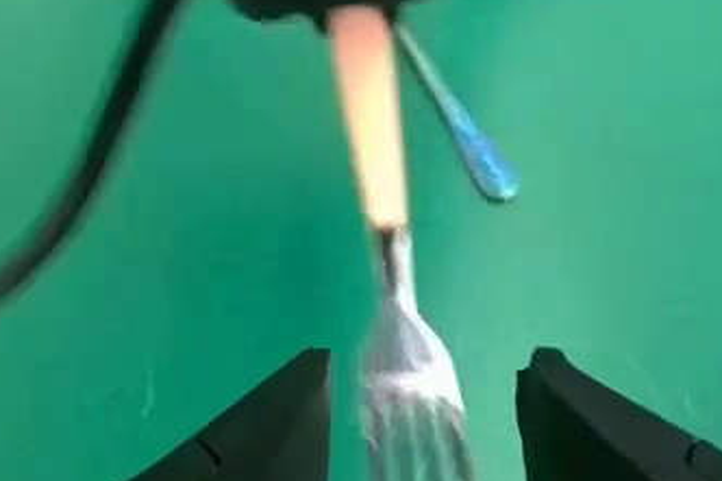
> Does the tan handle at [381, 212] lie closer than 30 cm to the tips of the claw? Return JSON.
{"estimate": true}
